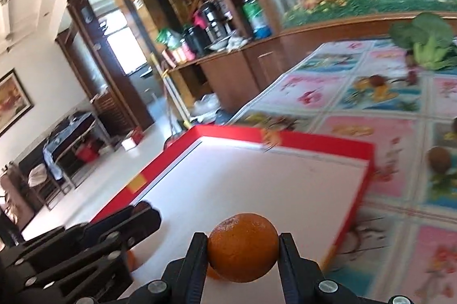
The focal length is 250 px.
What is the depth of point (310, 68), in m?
0.482
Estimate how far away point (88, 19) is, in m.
2.544
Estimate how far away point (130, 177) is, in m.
2.361
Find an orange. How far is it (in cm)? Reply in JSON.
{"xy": [243, 247], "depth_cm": 10.2}
